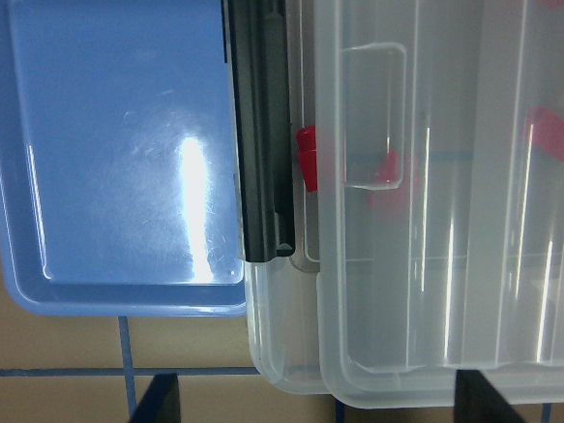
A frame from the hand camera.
(1) At what distance from the camera does the black bar @ x=262, y=131 appear? Use a full sentence.
Solution: The estimated depth of the black bar @ x=262, y=131 from the camera is 268 millimeters.
(2) What's the as-the-crow-flies distance from the black bar @ x=262, y=131 to the spot at pixel x=253, y=128? Use a full sentence.
Solution: The Euclidean distance from the black bar @ x=262, y=131 to the spot at pixel x=253, y=128 measures 5 millimeters.
(3) Along the viewing direction, how far away is the spot at pixel x=253, y=128? Use a full sentence.
Solution: In camera coordinates, the spot at pixel x=253, y=128 has a depth of 267 millimeters.
(4) Camera distance of the spot at pixel x=60, y=406? Use a full sentence.
Solution: The distance from the camera to the spot at pixel x=60, y=406 is 517 millimeters.
(5) Assess if the spot at pixel x=74, y=25 is at a larger distance from the camera than the spot at pixel x=506, y=407.
Solution: Yes.
